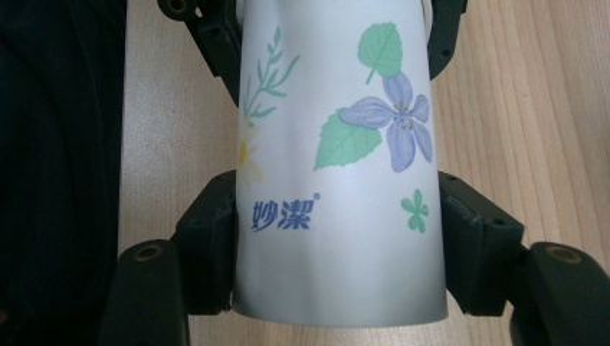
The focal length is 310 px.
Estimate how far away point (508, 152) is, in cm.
16.0
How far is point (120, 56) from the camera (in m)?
0.229
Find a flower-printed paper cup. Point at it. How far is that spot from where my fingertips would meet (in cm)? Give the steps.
Where the fingertips would meet: at (329, 191), depth ≈ 11.2 cm
Flower-printed paper cup: at (340, 248), depth ≈ 6.0 cm
Ahead = object depth - fingertip depth = 6.0 - 11.2 = -5.2 cm
Right of the fingertips ≈ -0.2 cm
Down from the fingertips ≈ 0.8 cm
Total distance = √(ahead² + right² + down²) = √((-5.2)² + (-0.2)² + 0.8²) = 5.3 cm
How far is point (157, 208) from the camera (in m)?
0.141
